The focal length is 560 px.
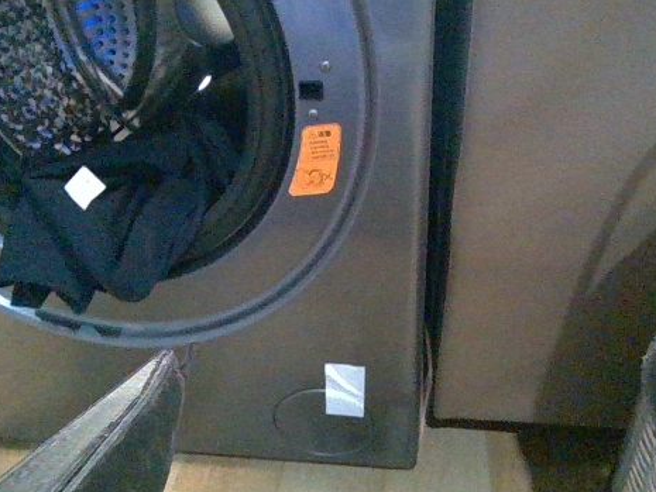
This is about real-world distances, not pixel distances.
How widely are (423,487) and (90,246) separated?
1.515ft

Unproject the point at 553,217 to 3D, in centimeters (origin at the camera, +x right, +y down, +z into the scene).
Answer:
(19.7, -2.5, 48.1)

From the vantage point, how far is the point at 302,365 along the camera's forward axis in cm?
58.8

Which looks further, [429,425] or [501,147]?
[429,425]

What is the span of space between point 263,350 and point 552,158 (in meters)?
0.336

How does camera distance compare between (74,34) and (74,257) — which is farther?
(74,34)

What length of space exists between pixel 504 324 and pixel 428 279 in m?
0.091

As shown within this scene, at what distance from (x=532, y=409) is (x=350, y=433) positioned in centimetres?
21.4

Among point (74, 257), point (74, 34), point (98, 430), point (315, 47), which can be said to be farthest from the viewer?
point (74, 34)

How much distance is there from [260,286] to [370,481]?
0.307m

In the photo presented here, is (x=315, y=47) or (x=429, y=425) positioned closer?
(x=315, y=47)

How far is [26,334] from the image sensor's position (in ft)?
2.058

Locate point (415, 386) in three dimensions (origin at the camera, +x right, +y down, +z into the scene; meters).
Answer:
(0.091, 0.146, 0.584)

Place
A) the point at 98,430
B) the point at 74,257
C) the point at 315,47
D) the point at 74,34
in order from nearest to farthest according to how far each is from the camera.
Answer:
1. the point at 98,430
2. the point at 315,47
3. the point at 74,257
4. the point at 74,34

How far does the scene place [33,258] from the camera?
1.633 feet

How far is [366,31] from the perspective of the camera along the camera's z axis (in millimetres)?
390

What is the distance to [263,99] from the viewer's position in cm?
43.9

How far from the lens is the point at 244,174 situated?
1.611ft

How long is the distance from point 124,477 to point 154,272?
43.9 centimetres

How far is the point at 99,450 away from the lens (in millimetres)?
76

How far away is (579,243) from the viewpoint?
19.24 inches

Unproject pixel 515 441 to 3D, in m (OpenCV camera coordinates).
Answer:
(0.239, 0.250, 0.710)

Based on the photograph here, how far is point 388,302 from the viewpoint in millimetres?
521
